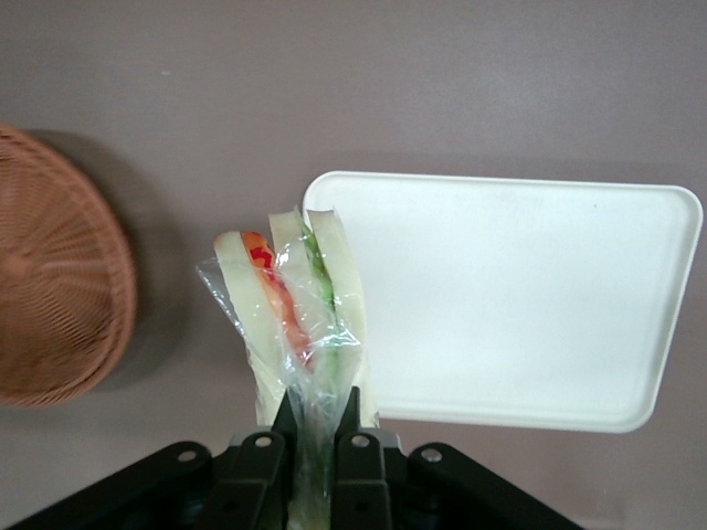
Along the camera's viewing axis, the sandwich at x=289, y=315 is 6 inches out.
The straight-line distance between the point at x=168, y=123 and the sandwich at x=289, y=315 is 14 inches.
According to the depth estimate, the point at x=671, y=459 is 19 inches from the camera.
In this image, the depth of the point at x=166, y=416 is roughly 20 inches.
